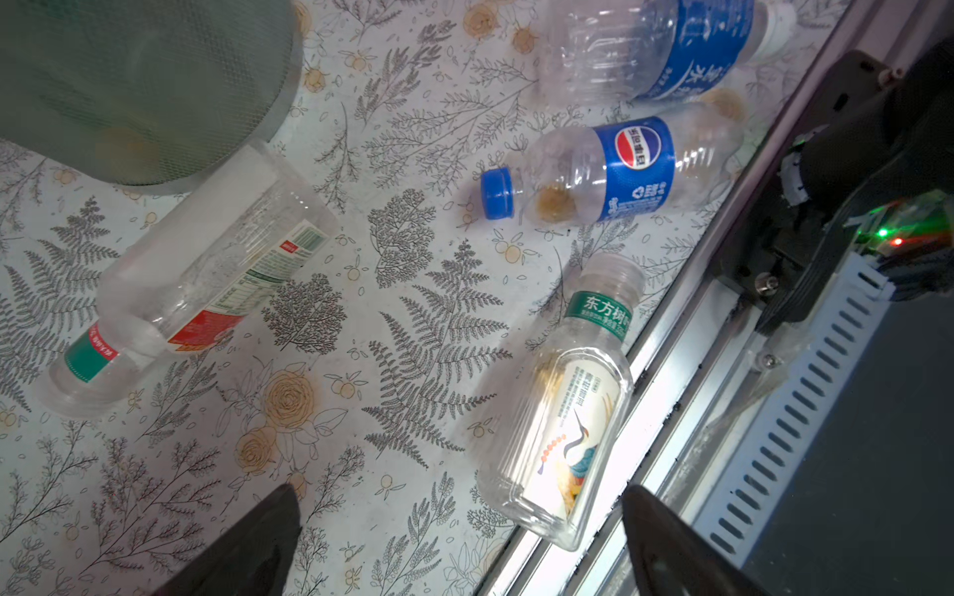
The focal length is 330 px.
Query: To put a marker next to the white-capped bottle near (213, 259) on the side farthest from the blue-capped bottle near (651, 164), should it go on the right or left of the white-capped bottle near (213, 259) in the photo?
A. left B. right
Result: A
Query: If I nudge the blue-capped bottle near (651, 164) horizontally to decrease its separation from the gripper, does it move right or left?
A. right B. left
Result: B
